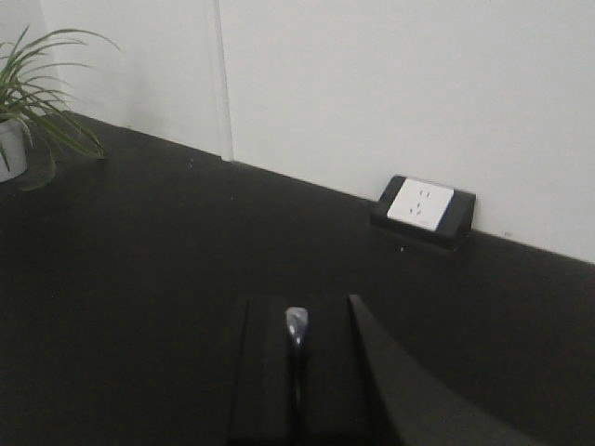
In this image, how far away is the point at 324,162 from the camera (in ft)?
3.041

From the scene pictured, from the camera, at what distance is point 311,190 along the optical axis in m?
0.944

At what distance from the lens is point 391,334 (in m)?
0.569

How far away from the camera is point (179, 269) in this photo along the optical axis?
2.288ft

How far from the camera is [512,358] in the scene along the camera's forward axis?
0.533 meters

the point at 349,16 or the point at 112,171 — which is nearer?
the point at 349,16

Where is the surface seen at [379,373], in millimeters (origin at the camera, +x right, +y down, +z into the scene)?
(15, 30, 83)

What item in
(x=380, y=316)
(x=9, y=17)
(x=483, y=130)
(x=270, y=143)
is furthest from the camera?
(x=9, y=17)

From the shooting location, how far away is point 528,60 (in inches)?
24.99

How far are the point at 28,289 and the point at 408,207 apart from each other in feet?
1.957

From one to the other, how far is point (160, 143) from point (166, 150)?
0.065m

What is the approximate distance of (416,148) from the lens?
791mm

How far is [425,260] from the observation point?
71.0cm

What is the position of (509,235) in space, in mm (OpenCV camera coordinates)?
(347, 46, 756)

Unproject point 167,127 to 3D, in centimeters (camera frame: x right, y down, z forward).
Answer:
(-33.9, -21.0, 120.5)

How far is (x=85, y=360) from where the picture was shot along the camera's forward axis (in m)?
0.540

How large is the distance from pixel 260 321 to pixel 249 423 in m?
0.031

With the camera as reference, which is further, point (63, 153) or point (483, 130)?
point (63, 153)

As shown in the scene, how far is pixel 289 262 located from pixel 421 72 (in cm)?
36.6

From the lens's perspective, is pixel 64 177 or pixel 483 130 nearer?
pixel 483 130

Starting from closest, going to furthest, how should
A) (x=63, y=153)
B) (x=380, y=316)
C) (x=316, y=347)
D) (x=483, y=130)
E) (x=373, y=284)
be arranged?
(x=316, y=347), (x=380, y=316), (x=373, y=284), (x=483, y=130), (x=63, y=153)

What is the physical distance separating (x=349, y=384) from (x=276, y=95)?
2.916 feet

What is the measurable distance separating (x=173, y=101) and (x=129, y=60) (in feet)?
0.565
